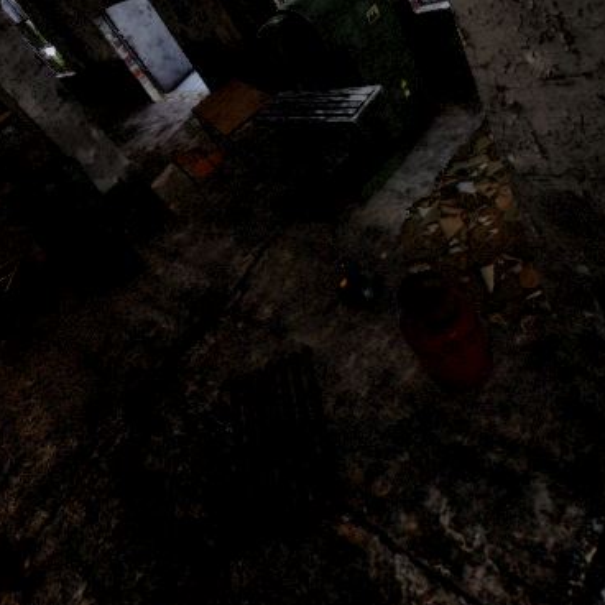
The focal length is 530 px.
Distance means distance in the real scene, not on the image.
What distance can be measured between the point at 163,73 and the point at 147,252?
591 centimetres

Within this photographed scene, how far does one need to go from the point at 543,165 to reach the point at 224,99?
607 centimetres

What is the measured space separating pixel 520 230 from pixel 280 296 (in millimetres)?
2265

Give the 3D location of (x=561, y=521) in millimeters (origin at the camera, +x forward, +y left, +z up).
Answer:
(3190, -1388, -1158)

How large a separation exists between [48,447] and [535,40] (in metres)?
5.75

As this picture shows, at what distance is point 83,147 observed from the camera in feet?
19.8

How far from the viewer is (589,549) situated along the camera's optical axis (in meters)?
3.07

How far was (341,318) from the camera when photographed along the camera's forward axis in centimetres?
478

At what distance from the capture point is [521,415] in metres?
3.61

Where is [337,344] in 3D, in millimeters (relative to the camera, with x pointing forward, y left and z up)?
(4625, -282, -323)

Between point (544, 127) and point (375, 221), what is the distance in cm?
360

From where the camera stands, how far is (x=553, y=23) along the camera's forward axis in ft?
4.71

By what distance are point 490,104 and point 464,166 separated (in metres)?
3.59

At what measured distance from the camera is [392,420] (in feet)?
13.1

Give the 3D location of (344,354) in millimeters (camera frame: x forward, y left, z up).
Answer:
(4528, -329, -396)

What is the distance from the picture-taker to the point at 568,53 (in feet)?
4.88

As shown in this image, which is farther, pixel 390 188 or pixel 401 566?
pixel 390 188

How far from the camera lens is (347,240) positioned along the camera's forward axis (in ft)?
17.6

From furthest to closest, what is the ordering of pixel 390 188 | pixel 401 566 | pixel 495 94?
1. pixel 390 188
2. pixel 401 566
3. pixel 495 94

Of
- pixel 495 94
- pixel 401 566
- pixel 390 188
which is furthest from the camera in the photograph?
pixel 390 188

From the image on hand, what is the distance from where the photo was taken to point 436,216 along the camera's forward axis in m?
4.97
